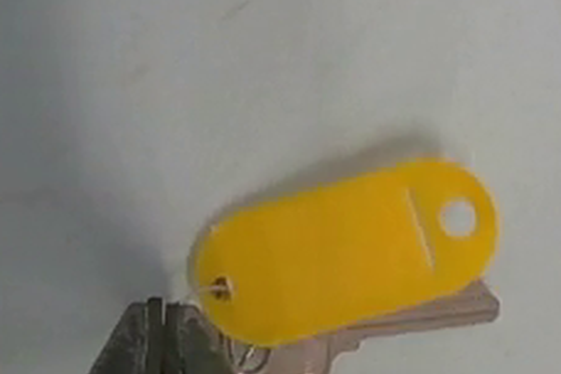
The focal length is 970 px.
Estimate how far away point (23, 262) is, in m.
0.149
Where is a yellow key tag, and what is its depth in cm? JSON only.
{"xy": [298, 266], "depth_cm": 15.6}
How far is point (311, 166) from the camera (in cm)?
15.8
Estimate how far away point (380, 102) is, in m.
0.159
